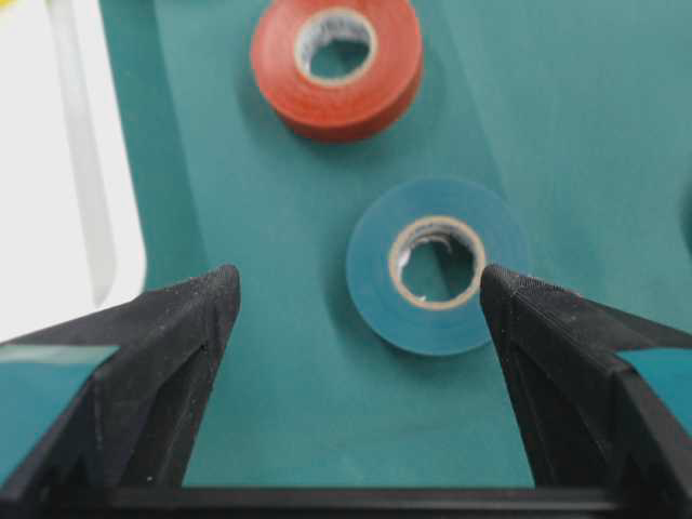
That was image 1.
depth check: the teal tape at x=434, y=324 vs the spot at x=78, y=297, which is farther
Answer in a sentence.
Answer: Seen from the camera, of the teal tape at x=434, y=324 and the spot at x=78, y=297 the further one is the spot at x=78, y=297.
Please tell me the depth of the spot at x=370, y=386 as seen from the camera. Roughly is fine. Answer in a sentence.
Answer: The camera is separated from the spot at x=370, y=386 by 275 millimeters.
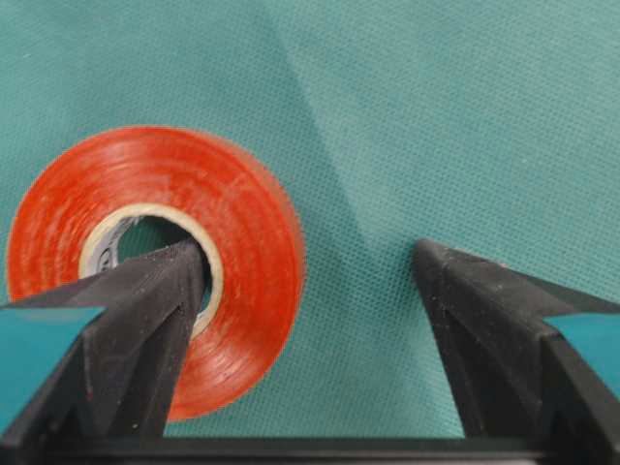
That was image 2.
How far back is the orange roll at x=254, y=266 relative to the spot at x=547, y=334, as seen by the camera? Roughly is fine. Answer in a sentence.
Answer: Taking the spot at x=547, y=334 as the reference, the orange roll at x=254, y=266 is farther away by 54 millimeters.
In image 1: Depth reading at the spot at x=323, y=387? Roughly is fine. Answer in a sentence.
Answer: The spot at x=323, y=387 sits 277 millimeters from the camera.
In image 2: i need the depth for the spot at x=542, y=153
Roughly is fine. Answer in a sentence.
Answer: In camera coordinates, the spot at x=542, y=153 has a depth of 160 millimeters.
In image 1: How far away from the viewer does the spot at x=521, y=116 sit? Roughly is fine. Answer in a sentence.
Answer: The z-distance from the camera to the spot at x=521, y=116 is 292 millimeters.
